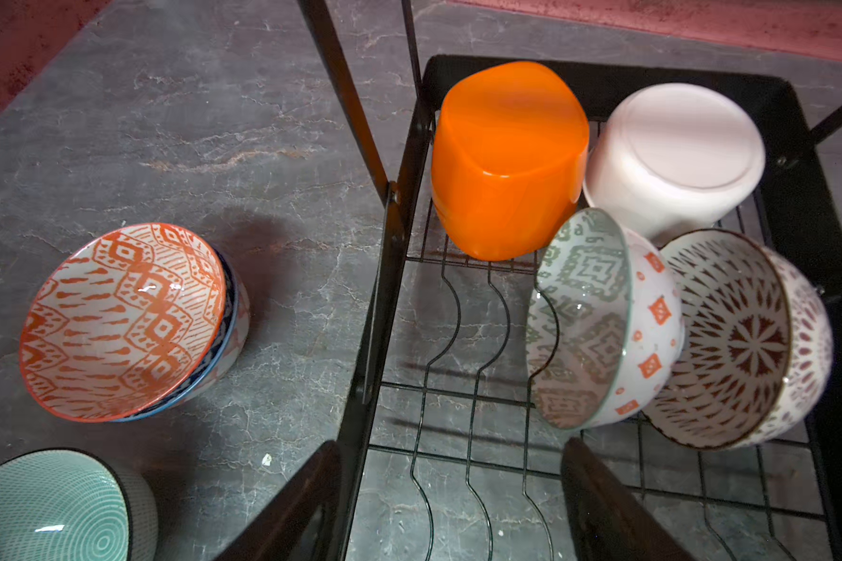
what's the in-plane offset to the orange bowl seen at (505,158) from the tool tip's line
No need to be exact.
Right: 4 cm and up: 6 cm

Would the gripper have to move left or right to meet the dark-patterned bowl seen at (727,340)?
Right

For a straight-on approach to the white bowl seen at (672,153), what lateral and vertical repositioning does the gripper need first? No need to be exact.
Right: 15 cm and up: 6 cm

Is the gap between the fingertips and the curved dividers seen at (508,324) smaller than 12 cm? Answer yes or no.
No

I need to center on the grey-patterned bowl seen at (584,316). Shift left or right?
Right

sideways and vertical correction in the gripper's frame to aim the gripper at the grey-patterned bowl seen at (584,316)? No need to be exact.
Right: 10 cm and down: 4 cm

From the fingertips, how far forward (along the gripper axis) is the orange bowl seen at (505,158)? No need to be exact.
Around 14 cm

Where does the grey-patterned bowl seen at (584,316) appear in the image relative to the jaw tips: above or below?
Above

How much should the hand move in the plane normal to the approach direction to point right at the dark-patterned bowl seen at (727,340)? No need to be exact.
Right: 18 cm and down: 4 cm

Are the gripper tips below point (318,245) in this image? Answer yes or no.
Yes

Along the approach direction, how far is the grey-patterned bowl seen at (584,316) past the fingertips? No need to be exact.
Around 13 cm

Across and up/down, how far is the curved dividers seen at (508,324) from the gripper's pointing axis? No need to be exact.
Right: 5 cm and down: 6 cm

